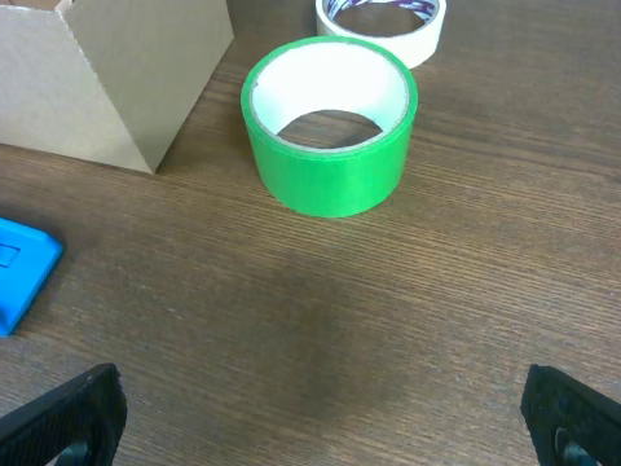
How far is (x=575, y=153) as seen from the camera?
24.8 cm

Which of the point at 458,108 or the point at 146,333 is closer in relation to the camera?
the point at 146,333

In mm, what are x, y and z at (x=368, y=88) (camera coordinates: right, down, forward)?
(35, -86, 248)

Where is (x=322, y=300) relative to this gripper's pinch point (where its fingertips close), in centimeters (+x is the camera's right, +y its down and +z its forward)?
(0.3, 0.0, 11.7)

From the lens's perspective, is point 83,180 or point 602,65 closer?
point 83,180

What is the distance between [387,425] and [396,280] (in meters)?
0.069

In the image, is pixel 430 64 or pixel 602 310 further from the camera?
pixel 430 64

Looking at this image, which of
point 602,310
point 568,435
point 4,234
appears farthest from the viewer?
point 4,234

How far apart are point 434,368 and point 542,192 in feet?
0.406

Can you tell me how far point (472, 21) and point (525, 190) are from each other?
15.8cm

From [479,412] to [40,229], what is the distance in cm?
24.9

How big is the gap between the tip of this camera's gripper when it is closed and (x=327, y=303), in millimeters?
116

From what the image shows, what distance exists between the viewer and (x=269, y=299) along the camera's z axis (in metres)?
0.214

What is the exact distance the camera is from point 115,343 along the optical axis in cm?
20.7

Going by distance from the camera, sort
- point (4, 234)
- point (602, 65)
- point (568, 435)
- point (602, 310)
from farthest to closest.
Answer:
point (602, 65), point (4, 234), point (602, 310), point (568, 435)

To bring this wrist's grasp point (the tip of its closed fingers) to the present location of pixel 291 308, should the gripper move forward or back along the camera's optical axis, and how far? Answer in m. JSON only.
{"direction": "forward", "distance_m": 0.116}

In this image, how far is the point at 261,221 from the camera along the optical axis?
0.776 ft

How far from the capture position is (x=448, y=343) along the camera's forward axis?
19.8cm

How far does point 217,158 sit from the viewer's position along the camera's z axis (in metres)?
0.261

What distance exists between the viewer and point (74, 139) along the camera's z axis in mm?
247

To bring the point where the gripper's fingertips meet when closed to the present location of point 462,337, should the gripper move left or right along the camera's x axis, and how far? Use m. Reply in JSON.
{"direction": "right", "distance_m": 0.069}

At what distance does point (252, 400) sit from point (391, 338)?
0.230 ft

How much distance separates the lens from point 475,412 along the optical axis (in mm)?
182

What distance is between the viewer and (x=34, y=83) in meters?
0.212

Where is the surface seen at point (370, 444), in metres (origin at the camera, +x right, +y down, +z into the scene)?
(0.026, 0.091, 0.179)

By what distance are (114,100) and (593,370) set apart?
0.262m

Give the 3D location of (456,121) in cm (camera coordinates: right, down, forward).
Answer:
(9.4, -7.2, 26.6)
